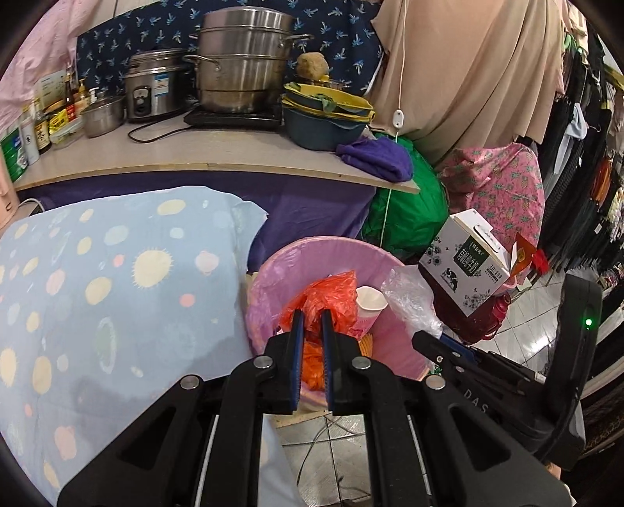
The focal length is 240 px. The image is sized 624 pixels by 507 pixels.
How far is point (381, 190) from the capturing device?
0.69 metres

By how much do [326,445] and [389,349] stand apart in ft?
2.30

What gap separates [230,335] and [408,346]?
237 mm

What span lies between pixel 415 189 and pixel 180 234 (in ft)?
1.70

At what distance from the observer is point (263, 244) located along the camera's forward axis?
71.7 cm

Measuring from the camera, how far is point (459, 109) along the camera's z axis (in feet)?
2.32

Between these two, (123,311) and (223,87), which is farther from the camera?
(223,87)

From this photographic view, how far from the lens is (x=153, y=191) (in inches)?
15.40

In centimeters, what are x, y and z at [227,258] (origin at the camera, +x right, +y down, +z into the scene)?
(-12.2, 0.8, 33.2)

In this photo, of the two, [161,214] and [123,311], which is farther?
[161,214]

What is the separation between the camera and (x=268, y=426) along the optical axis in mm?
198

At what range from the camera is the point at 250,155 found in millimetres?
485

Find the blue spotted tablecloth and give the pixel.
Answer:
(97, 281)

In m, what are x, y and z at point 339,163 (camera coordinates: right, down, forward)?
(0.064, -0.211, 0.536)

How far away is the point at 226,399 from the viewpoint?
5.5 cm

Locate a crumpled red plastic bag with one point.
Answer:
[325, 298]

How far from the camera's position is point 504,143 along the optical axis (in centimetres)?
70.4

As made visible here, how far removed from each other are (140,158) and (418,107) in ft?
3.04

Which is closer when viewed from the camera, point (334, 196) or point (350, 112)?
point (350, 112)
